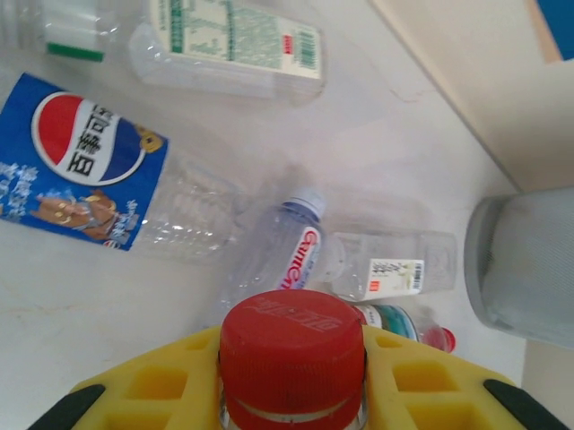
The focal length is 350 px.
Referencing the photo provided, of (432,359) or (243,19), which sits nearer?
(432,359)

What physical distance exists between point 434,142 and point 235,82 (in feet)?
1.07

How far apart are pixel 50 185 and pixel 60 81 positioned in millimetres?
82

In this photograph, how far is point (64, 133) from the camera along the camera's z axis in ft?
0.57

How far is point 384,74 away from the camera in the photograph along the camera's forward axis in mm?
412

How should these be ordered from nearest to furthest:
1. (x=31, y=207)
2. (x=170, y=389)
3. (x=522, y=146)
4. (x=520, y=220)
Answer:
(x=170, y=389) → (x=31, y=207) → (x=520, y=220) → (x=522, y=146)

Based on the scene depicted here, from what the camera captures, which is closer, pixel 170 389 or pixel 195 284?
pixel 170 389

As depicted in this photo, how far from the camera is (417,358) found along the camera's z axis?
0.230 ft

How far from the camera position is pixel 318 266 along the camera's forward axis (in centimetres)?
28.5

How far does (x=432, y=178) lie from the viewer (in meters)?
0.47

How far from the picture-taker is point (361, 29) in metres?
0.39

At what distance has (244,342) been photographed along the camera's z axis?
0.224 feet

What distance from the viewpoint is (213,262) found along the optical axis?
27.0 centimetres

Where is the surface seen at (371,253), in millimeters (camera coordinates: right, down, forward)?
(75, 35, 316)

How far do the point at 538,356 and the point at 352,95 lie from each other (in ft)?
2.04

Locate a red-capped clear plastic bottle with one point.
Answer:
(291,333)

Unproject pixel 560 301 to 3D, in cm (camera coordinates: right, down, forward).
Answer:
(32.6, 10.4, 41.6)

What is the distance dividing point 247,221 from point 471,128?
43.5cm
